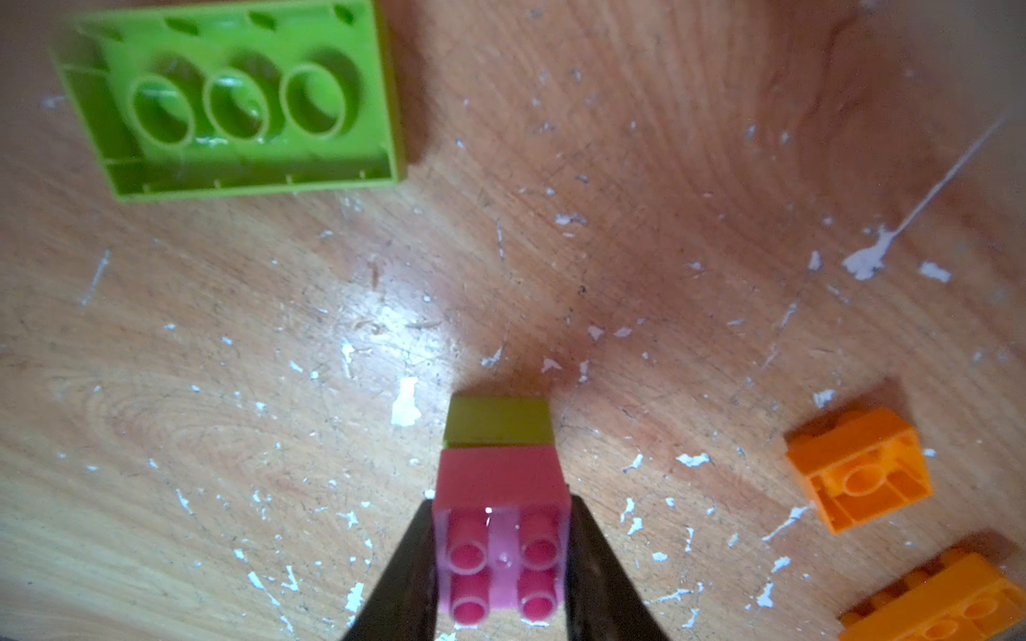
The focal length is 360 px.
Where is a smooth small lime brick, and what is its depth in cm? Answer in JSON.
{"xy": [497, 420], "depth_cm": 10.8}
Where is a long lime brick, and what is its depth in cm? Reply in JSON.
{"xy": [233, 104], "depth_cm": 8.0}
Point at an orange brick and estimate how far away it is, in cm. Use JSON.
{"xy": [860, 470], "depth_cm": 11.6}
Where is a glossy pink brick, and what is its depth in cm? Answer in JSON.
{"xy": [499, 477], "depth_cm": 8.8}
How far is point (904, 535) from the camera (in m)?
0.144
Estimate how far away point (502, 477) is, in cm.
8.8
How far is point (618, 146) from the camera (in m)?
0.089
